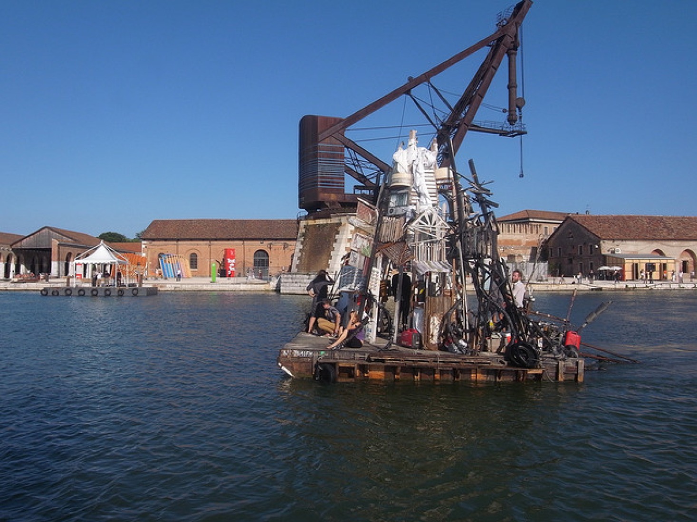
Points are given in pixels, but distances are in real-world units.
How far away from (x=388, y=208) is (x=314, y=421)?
729cm

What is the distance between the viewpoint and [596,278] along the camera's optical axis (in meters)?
62.2

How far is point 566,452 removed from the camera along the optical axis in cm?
892

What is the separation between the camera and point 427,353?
1302 cm

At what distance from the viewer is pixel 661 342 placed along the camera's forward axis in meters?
19.8

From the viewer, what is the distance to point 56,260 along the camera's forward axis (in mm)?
64062

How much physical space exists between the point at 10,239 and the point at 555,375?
7510 centimetres

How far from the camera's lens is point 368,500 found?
7.12 meters

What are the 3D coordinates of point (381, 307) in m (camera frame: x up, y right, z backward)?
(-1.28, 0.92, -15.03)

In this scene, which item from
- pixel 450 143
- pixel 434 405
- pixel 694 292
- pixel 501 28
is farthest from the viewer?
pixel 694 292

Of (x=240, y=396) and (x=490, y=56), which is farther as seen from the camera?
(x=490, y=56)

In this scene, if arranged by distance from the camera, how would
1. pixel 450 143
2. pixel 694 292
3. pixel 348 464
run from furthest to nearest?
pixel 694 292 > pixel 450 143 > pixel 348 464

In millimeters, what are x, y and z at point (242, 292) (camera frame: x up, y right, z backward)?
(-2928, -9863, -50406)

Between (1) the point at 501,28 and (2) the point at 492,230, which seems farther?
(1) the point at 501,28

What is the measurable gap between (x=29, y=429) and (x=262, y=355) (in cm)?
781

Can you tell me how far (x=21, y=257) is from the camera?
68.8 meters

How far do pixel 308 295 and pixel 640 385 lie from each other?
110 feet

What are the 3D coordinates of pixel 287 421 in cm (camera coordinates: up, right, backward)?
(-304, -116, -1030)

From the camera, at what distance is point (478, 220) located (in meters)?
14.9

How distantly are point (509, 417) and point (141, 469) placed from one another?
670 cm

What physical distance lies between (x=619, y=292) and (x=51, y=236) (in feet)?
206

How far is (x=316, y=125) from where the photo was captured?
4409 centimetres

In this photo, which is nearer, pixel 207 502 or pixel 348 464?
pixel 207 502
